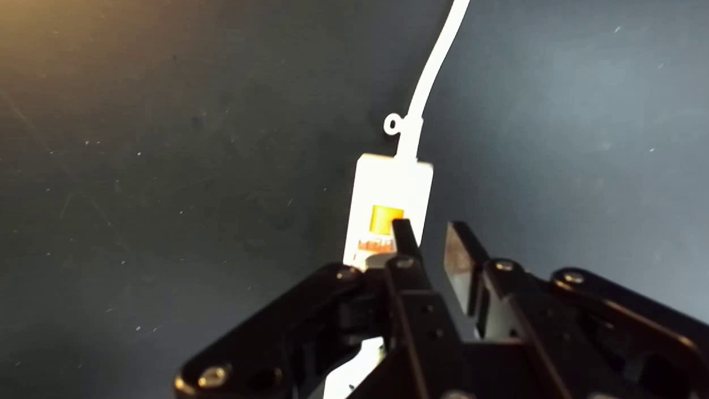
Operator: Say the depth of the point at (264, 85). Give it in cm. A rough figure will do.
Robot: 31 cm or so.
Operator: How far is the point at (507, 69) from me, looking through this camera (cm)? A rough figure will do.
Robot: Looks like 28 cm.
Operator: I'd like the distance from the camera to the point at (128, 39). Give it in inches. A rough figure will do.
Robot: Its depth is about 13 in.
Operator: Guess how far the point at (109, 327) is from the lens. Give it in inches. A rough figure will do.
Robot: Estimated at 15 in.
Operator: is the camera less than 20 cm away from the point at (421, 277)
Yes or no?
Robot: yes
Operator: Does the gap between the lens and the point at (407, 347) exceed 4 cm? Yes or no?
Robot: yes
